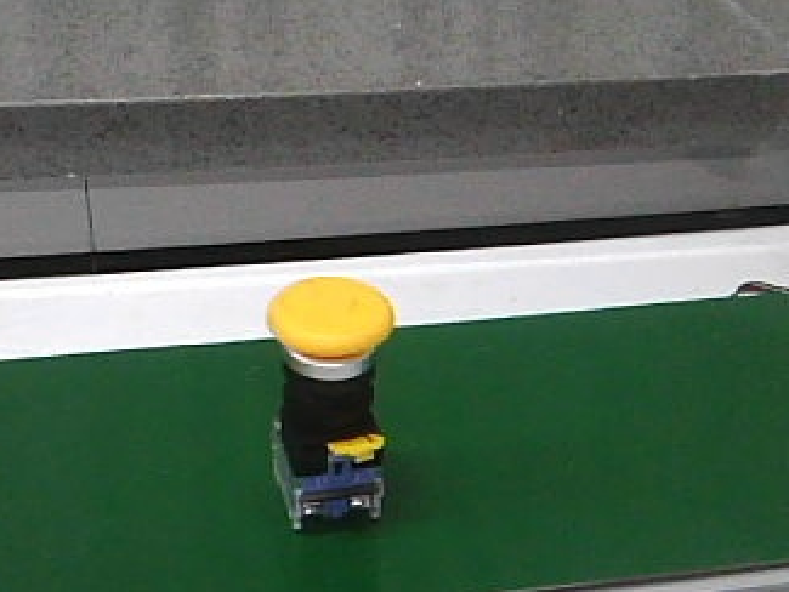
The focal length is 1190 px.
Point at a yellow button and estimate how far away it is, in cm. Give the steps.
Pixel: (326, 319)
Opposite edges: (268, 319), (394, 319)
Size in the image = 394 - 268 = 126 px
Real size: about 3.7 cm
Distance = focal length * real size / size in the image = 1190 * 3.7 / 126 = 34.9 cm
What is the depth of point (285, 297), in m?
0.355
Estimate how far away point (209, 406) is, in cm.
43.4
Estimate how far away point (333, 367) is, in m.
0.347
